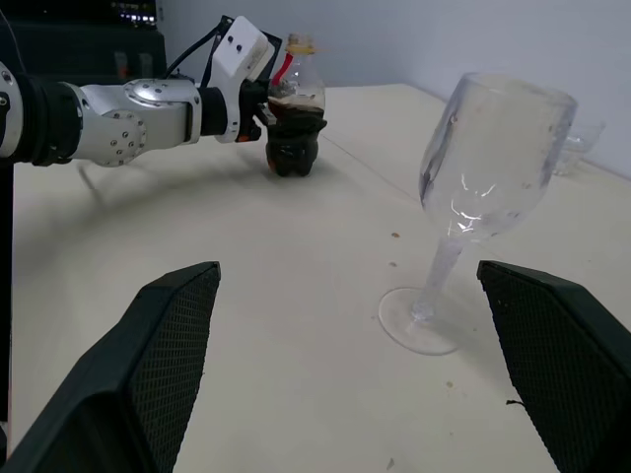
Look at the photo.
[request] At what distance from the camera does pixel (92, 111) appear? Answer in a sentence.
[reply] Pixel (92, 111) appears at a camera distance of 31.2 centimetres.
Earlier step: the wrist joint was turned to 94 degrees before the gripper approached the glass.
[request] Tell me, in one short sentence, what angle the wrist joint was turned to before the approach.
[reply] The wrist joint was turned to 94 degrees.
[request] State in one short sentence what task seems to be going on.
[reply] Two robot arms seem to be getting ready to pour a dark drink from a bottle into a glass.
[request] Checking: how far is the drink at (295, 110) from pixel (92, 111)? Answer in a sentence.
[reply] The 3D distance between the drink at (295, 110) and pixel (92, 111) comes to 18.9 centimetres.
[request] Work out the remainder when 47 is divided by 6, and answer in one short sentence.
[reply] The remainder is 5.
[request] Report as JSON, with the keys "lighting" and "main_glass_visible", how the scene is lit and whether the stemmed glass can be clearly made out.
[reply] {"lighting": "evenly lit, soft shadows", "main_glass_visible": true}
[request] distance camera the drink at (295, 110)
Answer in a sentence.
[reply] From where the picture was taken, the drink at (295, 110) is about 41.0 centimetres away.
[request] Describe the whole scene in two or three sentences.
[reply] A clear, empty stemmed glass stands on a pale tabletop, between two dark gripper fingers at the edges of the view. Behind it on the left, a white and black robot arm is at a clear bottle holding dark liquid. A small clear container sits in the background on the right, near a plain light wall.
